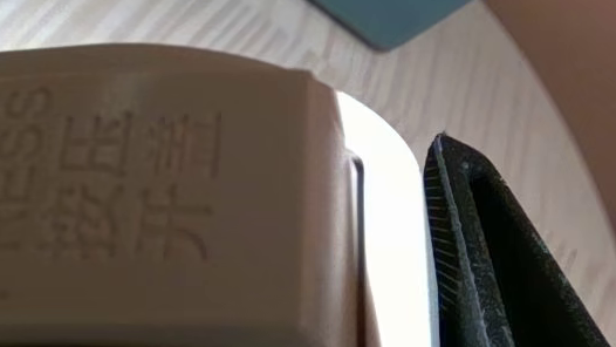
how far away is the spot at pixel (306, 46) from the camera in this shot 16.0 inches
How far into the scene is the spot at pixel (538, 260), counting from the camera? 3.5 inches
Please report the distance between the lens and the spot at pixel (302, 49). 15.9 inches
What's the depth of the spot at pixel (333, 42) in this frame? 16.4 inches
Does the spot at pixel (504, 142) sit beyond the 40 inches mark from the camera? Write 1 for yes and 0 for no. 0
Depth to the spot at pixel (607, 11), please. 19.9 inches
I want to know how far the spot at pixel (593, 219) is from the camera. 19.0 inches
